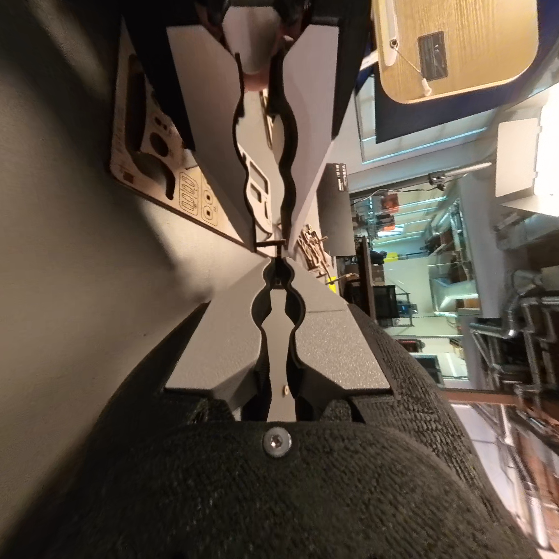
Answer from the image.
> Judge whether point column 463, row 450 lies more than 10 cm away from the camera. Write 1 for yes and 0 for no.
0
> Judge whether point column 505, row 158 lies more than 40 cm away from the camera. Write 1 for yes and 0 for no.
1
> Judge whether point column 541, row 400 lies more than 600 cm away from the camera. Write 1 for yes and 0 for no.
0
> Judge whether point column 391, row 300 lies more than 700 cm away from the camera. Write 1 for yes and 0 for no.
0
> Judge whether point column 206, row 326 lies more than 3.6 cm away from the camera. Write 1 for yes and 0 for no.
1
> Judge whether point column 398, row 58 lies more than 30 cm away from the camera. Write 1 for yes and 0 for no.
1
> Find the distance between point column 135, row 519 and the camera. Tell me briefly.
Maybe 4 cm.
